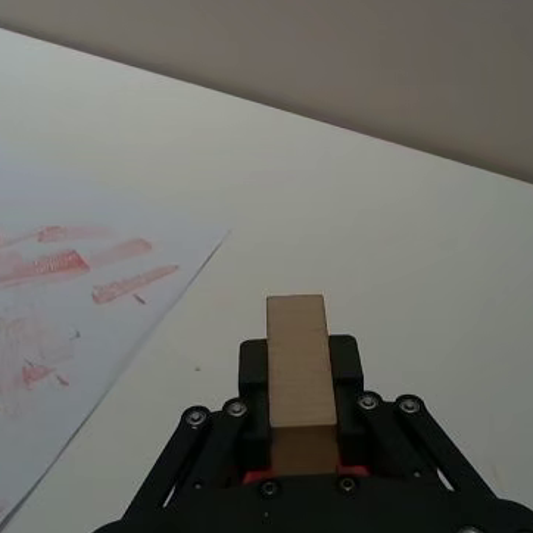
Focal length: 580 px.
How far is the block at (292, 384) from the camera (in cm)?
15.2
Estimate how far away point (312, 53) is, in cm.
39.3
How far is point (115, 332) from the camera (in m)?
0.25
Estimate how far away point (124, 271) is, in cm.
27.9
